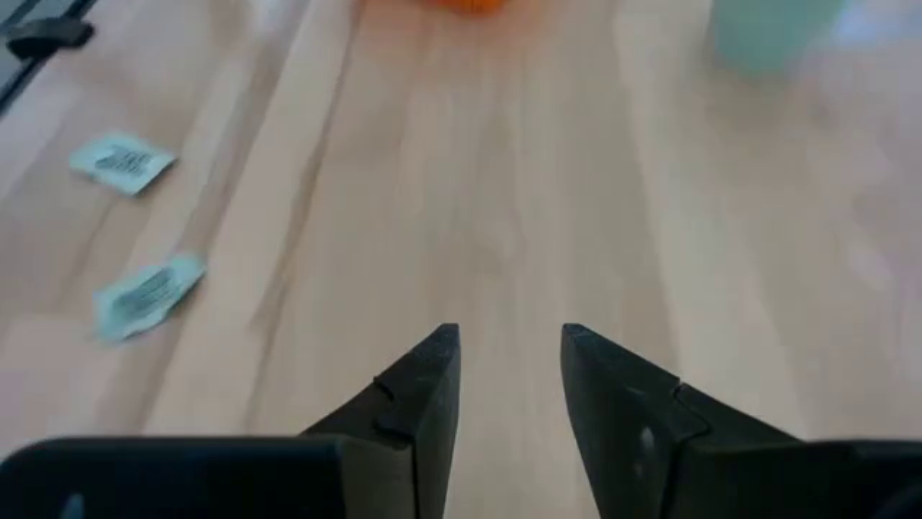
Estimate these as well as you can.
> What lateral and vertical jog brings the TCP onto the line toward the pale green cup seen at (767, 30) in mm?
169mm to the right, 88mm up
> How much does the wrist need to advance for the fingertips to be even with the pale green cup seen at (767, 30) in mm?
about 208mm
